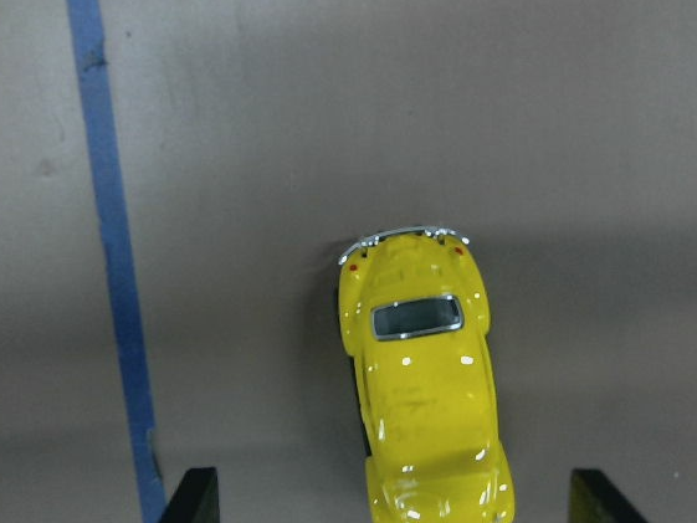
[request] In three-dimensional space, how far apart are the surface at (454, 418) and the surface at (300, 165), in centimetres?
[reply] 9.4 cm or so.
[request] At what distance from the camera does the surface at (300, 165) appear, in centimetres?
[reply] 19.2 cm or so.
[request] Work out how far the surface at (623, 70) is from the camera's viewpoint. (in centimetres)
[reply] I'd say 18.4 cm.
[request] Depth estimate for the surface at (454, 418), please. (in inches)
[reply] 6.7 in or so.
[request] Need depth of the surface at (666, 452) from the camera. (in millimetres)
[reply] Roughly 206 mm from the viewpoint.
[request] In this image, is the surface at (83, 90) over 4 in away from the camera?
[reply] Yep.
